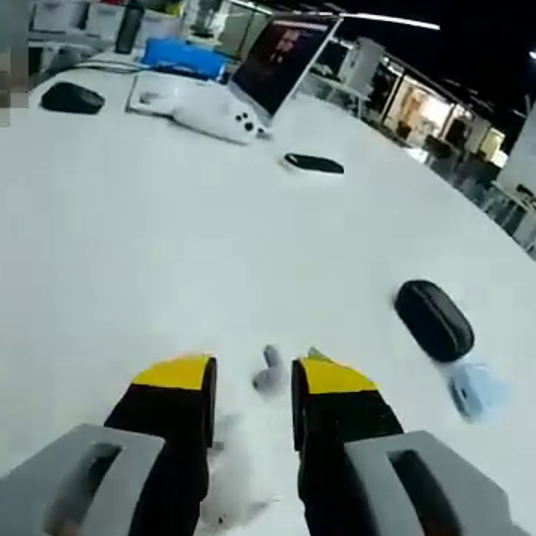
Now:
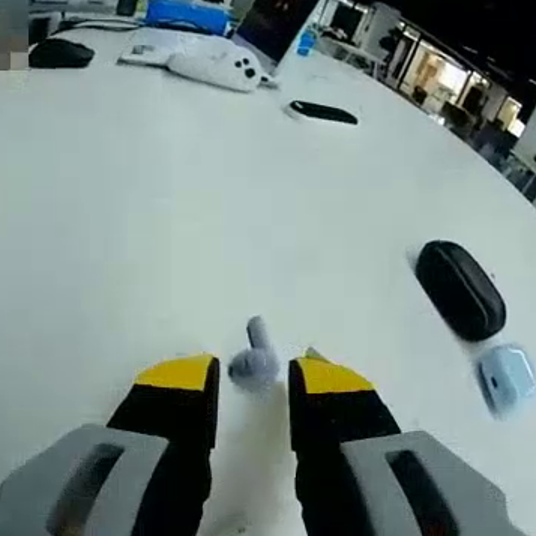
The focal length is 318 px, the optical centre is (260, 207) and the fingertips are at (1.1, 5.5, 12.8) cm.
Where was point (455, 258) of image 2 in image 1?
[429, 295]
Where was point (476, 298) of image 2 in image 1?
[447, 326]
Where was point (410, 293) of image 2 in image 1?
[390, 325]
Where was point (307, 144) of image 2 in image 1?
[297, 194]
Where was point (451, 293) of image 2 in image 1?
[425, 323]
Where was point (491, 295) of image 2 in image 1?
[461, 323]
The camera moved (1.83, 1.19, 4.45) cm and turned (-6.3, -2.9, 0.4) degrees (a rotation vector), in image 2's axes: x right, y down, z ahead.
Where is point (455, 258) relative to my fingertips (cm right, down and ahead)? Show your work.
In image 1: (429, 295)
Lens distortion: too large to triangulate
Depth by eye ≈ 20.2 cm
Right of the camera ≈ 14.5 cm
Down from the camera ≈ 3.8 cm
Offset = (right, down, depth) - fingertips = (14.5, 3.8, 20.2) - (1.1, 5.5, 12.8) = (13.4, -1.7, 7.4) cm
Would the fingertips close on that exact spot? no
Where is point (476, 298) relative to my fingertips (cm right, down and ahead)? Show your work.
In image 1: (447, 326)
Lens distortion: too large to triangulate
Depth by eye ≈ 17.5 cm
Right of the camera ≈ 14.9 cm
Down from the camera ≈ 6.2 cm
Offset = (right, down, depth) - fingertips = (14.9, 6.2, 17.5) - (1.1, 5.5, 12.8) = (13.8, 0.7, 4.7) cm
Would the fingertips close on that exact spot? no
